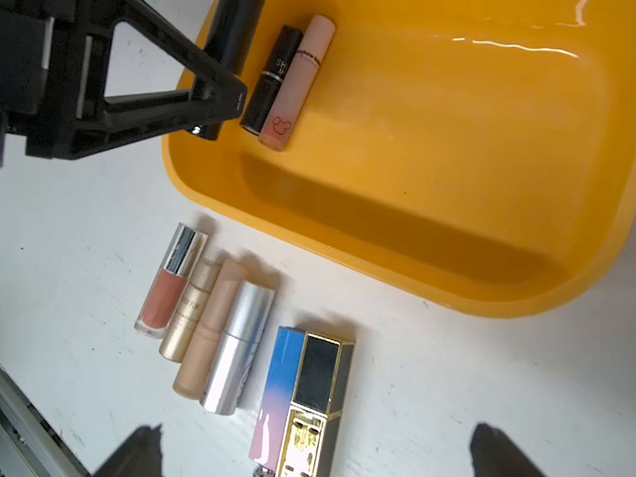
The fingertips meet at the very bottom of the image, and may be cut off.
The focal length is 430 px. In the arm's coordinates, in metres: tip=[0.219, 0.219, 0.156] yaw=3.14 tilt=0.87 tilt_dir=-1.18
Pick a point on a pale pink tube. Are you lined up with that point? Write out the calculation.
Pale pink tube: at (298, 81)
Where the gripper would land, going straight down: (428, 399)
Error right in the picture ≈ -0.067 m
Error up in the picture ≈ 0.186 m
Picture right, in the arm's axes = (cos(yaw), sin(yaw)) = (cos(3.14), sin(3.14)) = (-1.000, 0.002)
Picture up, in the arm's axes = (-sin(yaw), cos(yaw)) = (-0.002, -1.000)
Move = error right * picture right + error up * picture up = -0.067 * (-1.000, 0.002) + 0.186 * (-0.002, -1.000) = (0.067, -0.186) m
New position = tip + move = (0.219, 0.219) + (0.067, -0.186) = (0.286, 0.033) m
Length of the move = sqrt(0.067^2 + (-0.186)^2) = 0.198 m
Lined up (within 0.02 m)? 0.198 >= 0.02, so no
